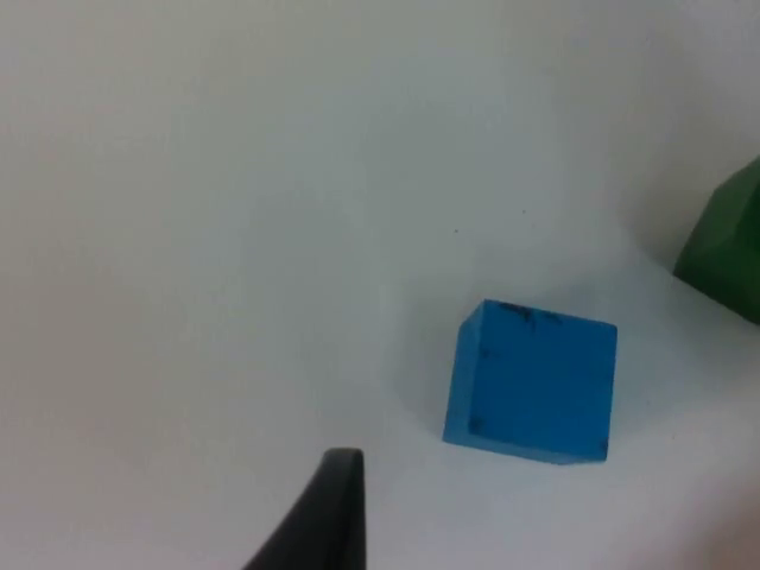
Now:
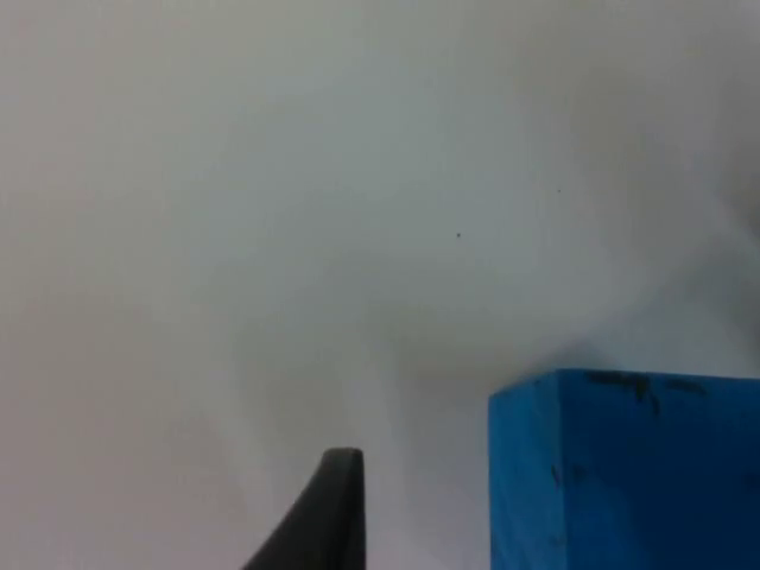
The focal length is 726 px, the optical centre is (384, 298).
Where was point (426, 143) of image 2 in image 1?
[445, 174]
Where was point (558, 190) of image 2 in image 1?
[523, 212]
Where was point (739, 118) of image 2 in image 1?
[649, 180]
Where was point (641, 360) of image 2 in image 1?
hidden
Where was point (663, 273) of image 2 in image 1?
[580, 271]
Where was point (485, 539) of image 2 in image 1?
[444, 408]
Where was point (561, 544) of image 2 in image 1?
[472, 386]
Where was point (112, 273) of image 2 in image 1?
[250, 228]
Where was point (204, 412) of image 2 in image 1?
[293, 313]
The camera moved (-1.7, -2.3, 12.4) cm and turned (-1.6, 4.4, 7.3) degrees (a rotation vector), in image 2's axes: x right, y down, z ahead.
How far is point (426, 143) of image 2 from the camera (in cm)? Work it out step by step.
Same point in image 1: (445, 174)
Lens distortion: small
With the camera's turn undone = (445, 174) rotated by (1.6, -4.4, -7.3) degrees = (372, 150)
Disparity in x = 372 - 426 = -54 px
Pixels from centre = 372 - 384 = -12 px
Depth = (focal length * move right - pixels from centre * move ahead) / disparity = (726 * (-1.7) - (-12) * 12.4) / (-54) = (-1234.2 - (-148.8)) / (-54) = -1085.4 / (-54) = 20.1 cm
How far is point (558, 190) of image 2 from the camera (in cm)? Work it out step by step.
Same point in image 1: (523, 212)
Lens distortion: small
With the camera's turn undone = (523, 212) rotated by (1.6, -4.4, -7.3) degrees = (453, 179)
Disparity in x = 453 - 558 = -105 px
Pixels from centre = 453 - 384 = 69 px
Depth = (focal length * move right - pixels from centre * move ahead) / disparity = (726 * (-1.7) - 69 * 12.4) / (-105) = (-1234.2 - 855.6) / (-105) = -2089.8 / (-105) = 19.9 cm
